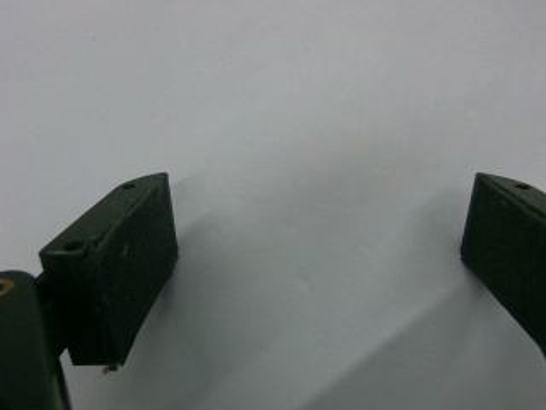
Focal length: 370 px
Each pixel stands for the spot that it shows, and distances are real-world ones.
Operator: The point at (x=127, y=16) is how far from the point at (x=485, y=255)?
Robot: 16.3 centimeters
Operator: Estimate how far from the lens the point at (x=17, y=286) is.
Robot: 6.3 centimeters
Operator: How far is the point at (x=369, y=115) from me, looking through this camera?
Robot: 13.3 centimeters
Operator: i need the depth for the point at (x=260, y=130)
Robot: 13.2 centimeters
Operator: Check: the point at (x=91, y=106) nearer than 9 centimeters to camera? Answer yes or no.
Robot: no
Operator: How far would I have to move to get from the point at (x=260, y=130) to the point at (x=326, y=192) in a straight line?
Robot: 3.3 centimeters
